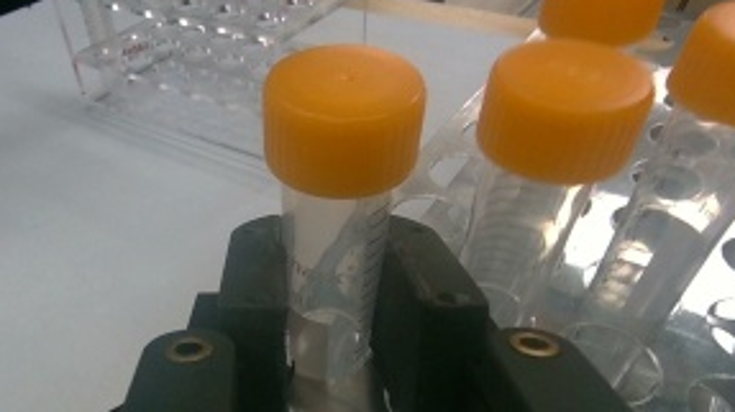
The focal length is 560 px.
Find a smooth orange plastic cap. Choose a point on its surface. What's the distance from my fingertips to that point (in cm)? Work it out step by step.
Where the fingertips would meet: at (332, 300), depth ≈ 11.2 cm
Smooth orange plastic cap: at (569, 93), depth ≈ 7.0 cm
Ahead = object depth - fingertip depth = 7.0 - 11.2 = -4.2 cm
Right of the fingertips ≈ 2.6 cm
Down from the fingertips ≈ -2.9 cm
Distance = sqrt(ahead^2 + right^2 + down^2) = sqrt((-4.2)^2 + 2.6^2 + (-2.9)^2) = 5.7 cm
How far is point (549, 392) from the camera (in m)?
0.063
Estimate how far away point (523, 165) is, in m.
0.075
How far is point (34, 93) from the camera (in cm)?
36.4
